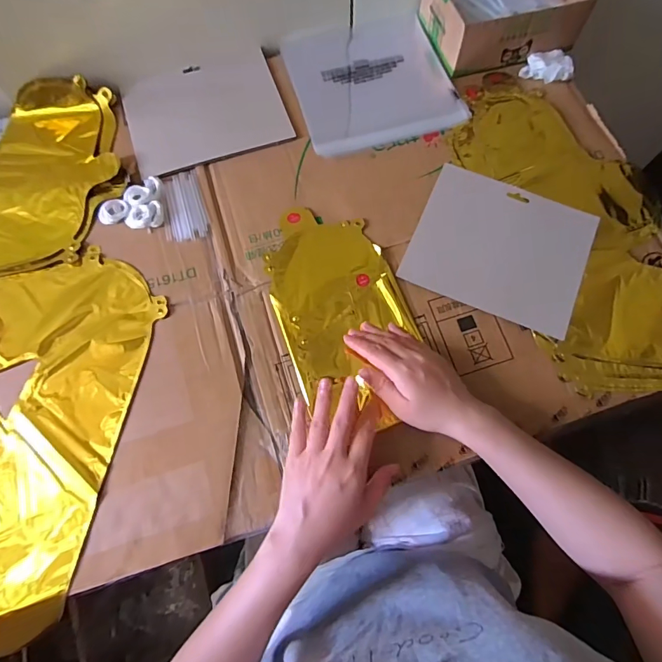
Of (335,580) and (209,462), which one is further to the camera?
(335,580)

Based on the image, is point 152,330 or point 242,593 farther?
point 152,330

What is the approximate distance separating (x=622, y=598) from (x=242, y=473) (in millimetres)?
351

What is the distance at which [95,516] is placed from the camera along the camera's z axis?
41.0cm

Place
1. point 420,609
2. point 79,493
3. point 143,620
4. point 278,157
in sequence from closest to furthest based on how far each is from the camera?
1. point 420,609
2. point 79,493
3. point 278,157
4. point 143,620

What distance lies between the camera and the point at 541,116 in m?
0.54

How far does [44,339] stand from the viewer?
0.46 meters

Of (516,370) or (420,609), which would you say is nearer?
(420,609)

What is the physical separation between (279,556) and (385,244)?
336mm

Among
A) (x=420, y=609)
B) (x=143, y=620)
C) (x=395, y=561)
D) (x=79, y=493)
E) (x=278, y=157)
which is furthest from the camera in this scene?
(x=143, y=620)

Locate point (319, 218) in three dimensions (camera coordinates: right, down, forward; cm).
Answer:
(-1.1, -13.3, 49.9)

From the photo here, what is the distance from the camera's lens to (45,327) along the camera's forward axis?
46.7cm

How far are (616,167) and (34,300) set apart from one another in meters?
0.70

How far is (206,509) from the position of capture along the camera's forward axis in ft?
1.35

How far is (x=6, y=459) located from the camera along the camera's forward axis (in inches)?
16.82

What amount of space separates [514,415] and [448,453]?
0.273 feet

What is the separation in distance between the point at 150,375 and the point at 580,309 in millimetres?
469

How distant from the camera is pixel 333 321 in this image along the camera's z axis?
45.8 cm

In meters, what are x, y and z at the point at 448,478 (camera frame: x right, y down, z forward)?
(0.156, 0.192, 0.546)

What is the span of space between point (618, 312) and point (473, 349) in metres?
0.17

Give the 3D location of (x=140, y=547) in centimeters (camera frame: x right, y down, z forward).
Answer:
(-17.9, 20.5, 40.7)

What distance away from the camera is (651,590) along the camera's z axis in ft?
1.04

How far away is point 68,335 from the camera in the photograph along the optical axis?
0.47m
